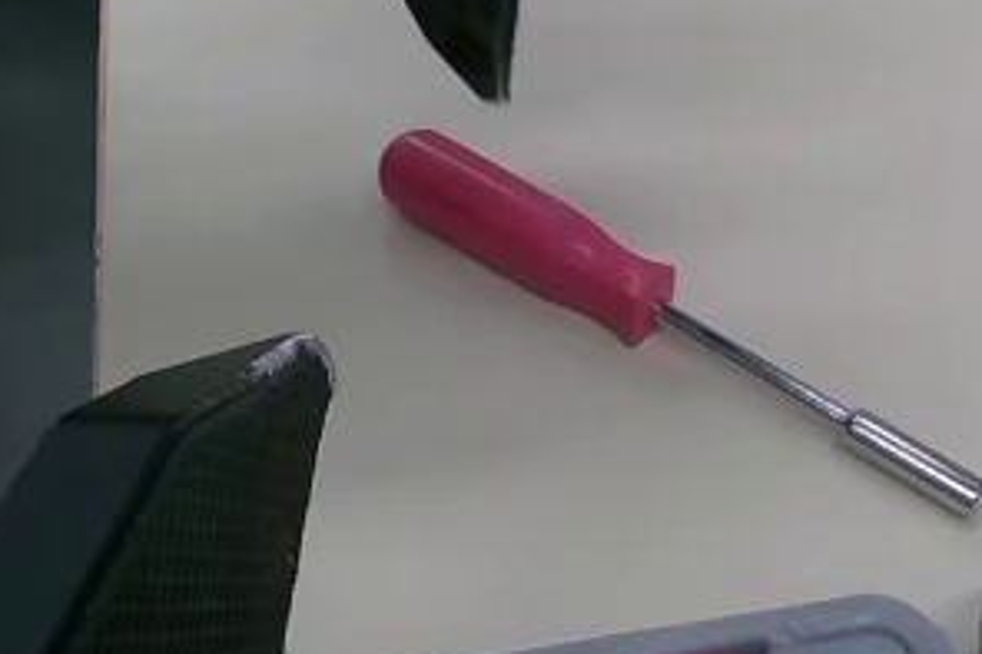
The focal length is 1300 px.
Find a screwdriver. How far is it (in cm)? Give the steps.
Pixel: (446, 184)
Opposite edges: (386, 154), (978, 496)
Size in pixels = √((978 - 386)² + (496 - 154)²) = 684 px
Actual size ≈ 17.1 cm
Distance = focal length · actual size / size in pixels = 1300 · 17.1 / 684 = 32.5 cm
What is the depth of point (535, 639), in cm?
26.4
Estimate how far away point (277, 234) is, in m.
0.344
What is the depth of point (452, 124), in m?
0.376
